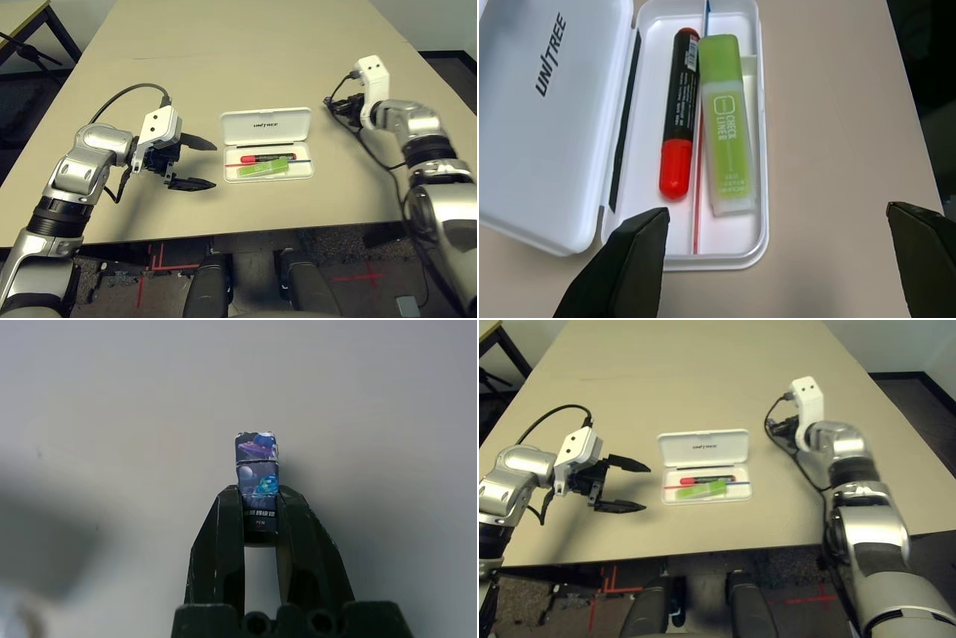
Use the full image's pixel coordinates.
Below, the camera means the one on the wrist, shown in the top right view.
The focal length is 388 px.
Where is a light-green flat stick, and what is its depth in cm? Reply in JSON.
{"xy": [726, 125], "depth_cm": 22.4}
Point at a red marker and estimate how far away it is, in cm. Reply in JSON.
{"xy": [678, 115], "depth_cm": 22.9}
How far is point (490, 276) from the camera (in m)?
0.198
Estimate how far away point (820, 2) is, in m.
0.294
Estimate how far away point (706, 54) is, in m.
0.237
